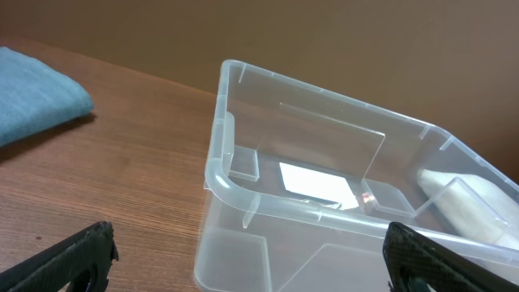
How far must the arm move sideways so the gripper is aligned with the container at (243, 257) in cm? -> Left by 0.6cm.
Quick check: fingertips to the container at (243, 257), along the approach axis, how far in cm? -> 8.0cm.
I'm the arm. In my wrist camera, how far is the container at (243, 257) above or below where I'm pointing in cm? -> Down by 10.3cm.
